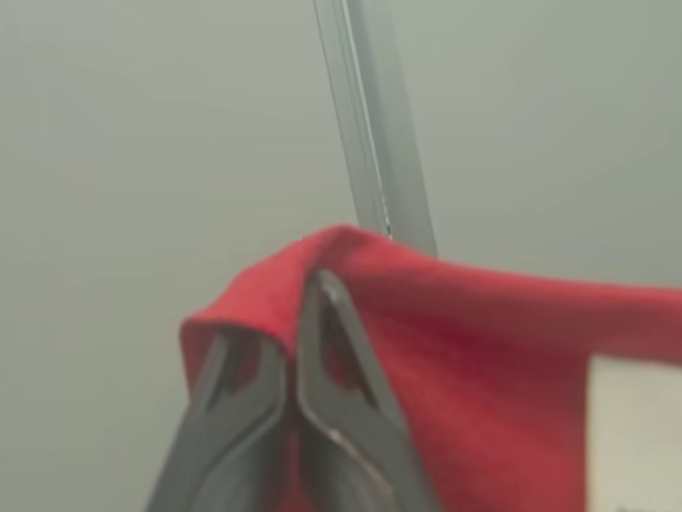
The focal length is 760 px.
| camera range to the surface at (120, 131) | 0.603 meters |
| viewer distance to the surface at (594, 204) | 0.782 meters |
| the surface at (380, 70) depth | 0.689 meters |
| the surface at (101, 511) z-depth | 0.592 meters |
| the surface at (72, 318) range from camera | 0.590 meters |
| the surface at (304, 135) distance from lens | 0.674 meters |
